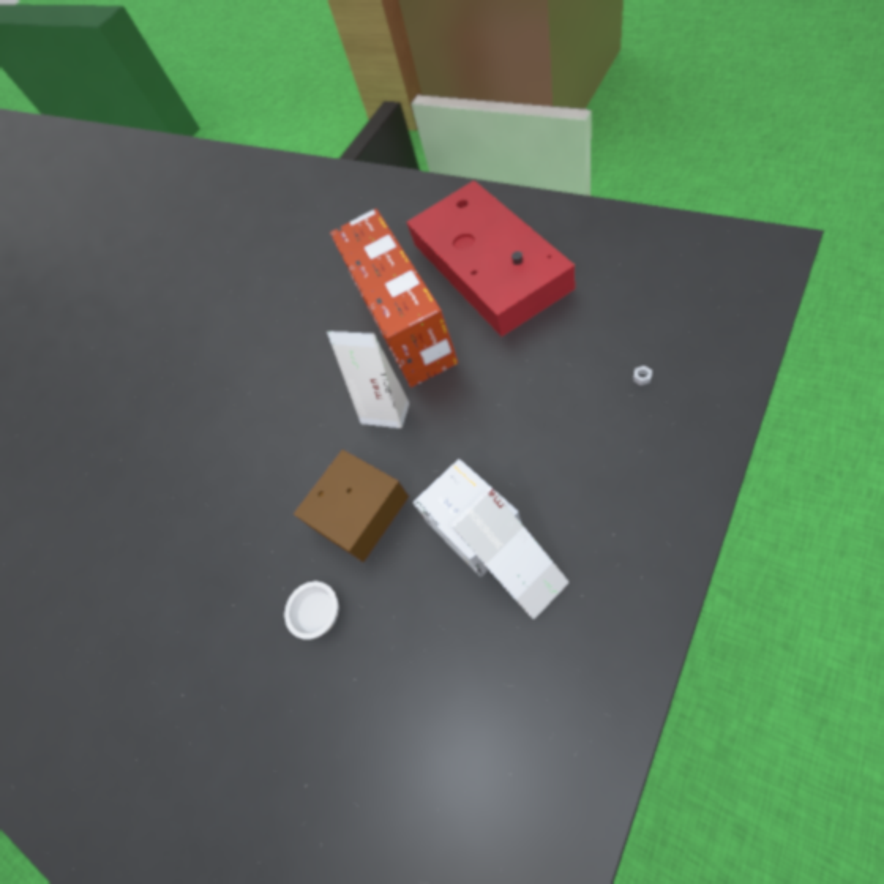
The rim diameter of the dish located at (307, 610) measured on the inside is 44 mm.
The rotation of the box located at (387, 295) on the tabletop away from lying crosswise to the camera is 66°.
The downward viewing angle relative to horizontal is 59°.
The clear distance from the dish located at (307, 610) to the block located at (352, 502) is 37 mm.
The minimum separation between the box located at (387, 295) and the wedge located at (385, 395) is 20 mm.
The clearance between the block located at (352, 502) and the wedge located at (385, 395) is 52 mm.
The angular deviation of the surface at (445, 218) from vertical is 90°.
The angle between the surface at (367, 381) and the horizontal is 75°.
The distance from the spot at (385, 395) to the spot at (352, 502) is 119 mm.
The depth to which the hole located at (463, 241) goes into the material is 6 mm.
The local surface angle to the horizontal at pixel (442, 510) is 0°.
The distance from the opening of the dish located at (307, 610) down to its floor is 12 mm.
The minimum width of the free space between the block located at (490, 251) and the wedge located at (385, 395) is 132 mm.
